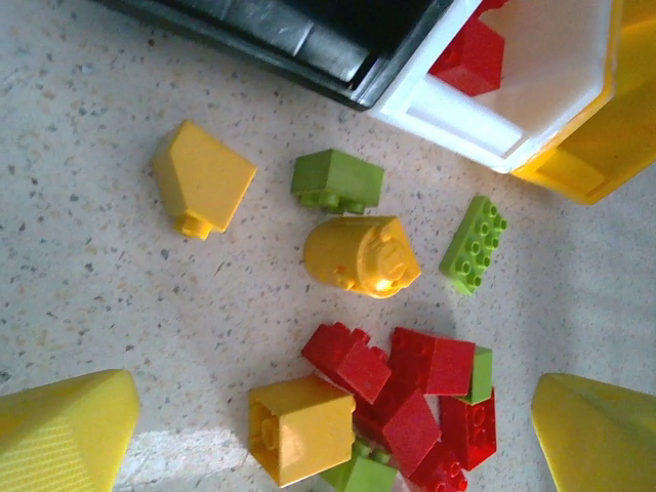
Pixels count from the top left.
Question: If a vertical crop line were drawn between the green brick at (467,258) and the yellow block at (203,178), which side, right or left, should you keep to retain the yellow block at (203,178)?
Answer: left

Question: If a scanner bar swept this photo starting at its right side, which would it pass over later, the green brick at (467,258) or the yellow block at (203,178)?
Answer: the yellow block

